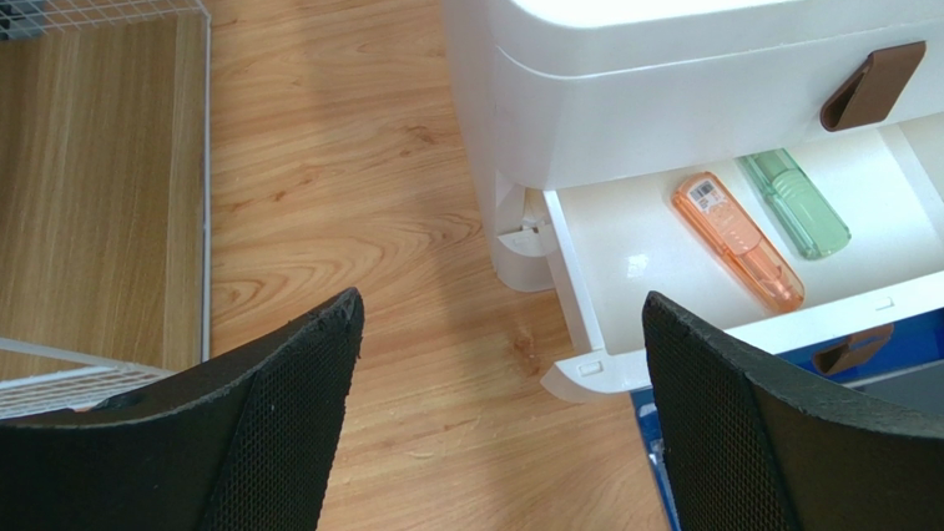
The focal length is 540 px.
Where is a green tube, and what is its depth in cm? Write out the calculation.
Position in the image: (818, 232)
Opposite edges: (775, 213), (815, 187)
Size in pixels = √((815 − 775)² + (213 − 187)²) = 48 px
Physical size ≈ 2.6 cm
Distance from the camera = focal length × physical size ÷ size in pixels = 540 × 2.6 ÷ 48 = 29.2 cm
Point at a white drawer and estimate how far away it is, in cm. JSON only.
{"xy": [922, 178], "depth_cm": 30.5}
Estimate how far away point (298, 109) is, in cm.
41.9
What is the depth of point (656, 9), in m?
0.148
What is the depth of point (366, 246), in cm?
37.9
